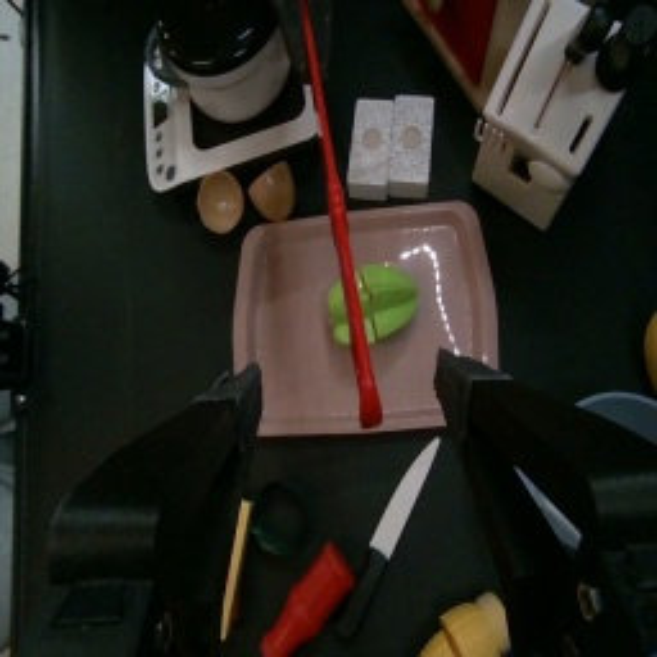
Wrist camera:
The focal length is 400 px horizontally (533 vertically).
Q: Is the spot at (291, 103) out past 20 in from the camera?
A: No.
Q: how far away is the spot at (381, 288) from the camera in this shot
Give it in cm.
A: 30.2
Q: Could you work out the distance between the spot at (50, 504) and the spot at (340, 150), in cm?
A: 32.2
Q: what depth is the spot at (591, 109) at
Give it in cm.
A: 25.5
